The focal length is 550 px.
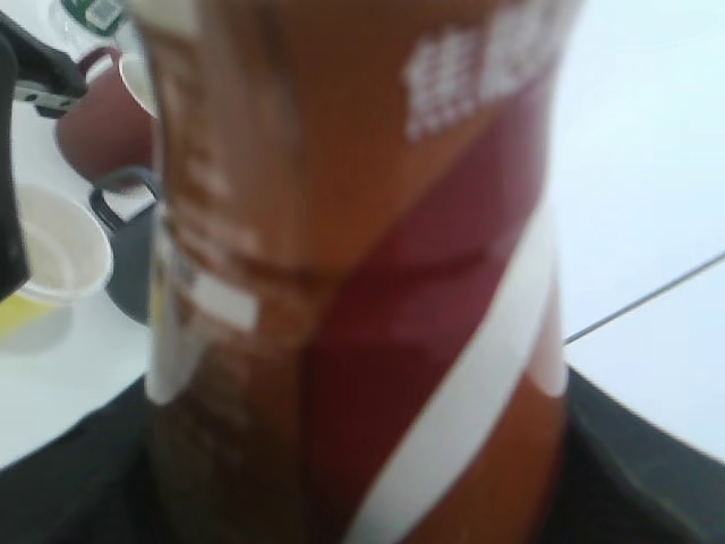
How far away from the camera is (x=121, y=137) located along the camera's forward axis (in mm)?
440

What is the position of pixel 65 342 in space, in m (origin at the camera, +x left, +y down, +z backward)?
(0.171, 0.052, -0.320)

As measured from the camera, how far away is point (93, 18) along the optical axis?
1.814 feet

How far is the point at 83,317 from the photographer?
34.0 centimetres

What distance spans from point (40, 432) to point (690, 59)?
55.3 centimetres

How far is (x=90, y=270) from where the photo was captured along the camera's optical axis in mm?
344

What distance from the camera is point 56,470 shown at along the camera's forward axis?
0.069 meters

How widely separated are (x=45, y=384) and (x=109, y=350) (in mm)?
43

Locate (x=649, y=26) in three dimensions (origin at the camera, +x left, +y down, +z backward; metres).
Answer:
(-0.253, -0.200, -0.498)

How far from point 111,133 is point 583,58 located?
16.02 inches

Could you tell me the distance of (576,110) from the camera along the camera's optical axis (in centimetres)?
49.4

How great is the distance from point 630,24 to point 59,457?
560mm

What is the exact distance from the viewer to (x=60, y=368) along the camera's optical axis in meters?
0.306

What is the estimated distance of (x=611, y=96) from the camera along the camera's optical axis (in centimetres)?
49.2

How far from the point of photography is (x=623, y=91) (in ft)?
1.609

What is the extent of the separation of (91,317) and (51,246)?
0.052 m

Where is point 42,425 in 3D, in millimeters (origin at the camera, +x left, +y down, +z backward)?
(161, 87, -279)
